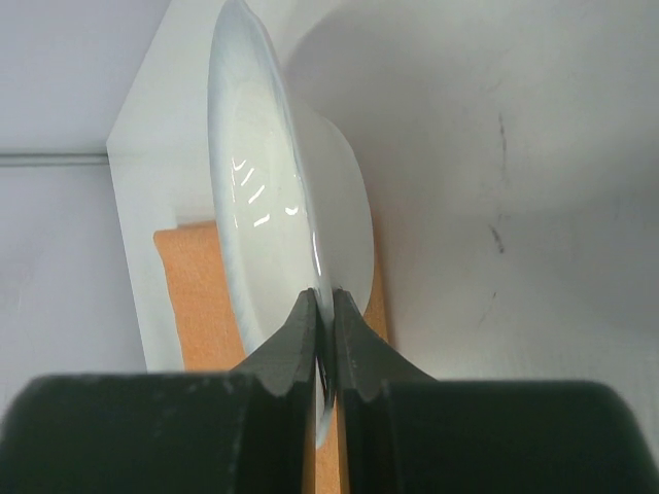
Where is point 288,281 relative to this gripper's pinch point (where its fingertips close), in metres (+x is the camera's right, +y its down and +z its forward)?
(-0.023, -0.001, 0.085)

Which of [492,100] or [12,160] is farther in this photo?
[12,160]

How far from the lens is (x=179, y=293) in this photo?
0.470m

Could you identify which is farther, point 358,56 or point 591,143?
point 358,56

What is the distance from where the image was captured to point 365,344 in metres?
0.093

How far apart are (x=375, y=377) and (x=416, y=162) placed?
0.452 ft

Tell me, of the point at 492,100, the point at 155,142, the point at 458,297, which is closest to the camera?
the point at 492,100

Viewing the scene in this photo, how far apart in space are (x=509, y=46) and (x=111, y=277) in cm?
89.4

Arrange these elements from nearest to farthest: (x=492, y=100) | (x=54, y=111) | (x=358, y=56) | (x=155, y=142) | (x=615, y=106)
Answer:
1. (x=615, y=106)
2. (x=492, y=100)
3. (x=358, y=56)
4. (x=155, y=142)
5. (x=54, y=111)

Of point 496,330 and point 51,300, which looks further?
point 51,300

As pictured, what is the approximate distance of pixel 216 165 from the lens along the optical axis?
25.8cm

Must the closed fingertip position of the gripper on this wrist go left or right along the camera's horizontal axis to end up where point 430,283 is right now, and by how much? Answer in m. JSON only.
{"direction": "right", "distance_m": 0.049}

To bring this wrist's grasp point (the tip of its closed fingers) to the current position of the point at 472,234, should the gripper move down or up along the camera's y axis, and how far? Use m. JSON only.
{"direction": "up", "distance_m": 0.025}

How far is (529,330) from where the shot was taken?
0.156m

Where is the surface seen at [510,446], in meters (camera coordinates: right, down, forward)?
(0.014, 0.015, 0.030)

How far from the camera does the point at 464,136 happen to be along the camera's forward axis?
0.551 feet

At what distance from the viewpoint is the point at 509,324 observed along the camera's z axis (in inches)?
6.42

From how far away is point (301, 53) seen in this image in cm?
25.0

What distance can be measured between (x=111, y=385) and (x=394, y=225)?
0.599ft

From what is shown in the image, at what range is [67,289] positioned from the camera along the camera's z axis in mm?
806

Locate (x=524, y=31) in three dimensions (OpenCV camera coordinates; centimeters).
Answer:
(7.0, -8.0, 14.3)

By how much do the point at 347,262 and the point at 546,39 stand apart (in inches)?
4.22

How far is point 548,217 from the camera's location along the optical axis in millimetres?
146

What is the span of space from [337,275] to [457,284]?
6.7 cm

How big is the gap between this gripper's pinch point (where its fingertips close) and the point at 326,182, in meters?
0.045

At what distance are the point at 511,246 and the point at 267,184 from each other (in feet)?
0.446

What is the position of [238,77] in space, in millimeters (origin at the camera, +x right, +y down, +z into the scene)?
(-48, -91, 209)
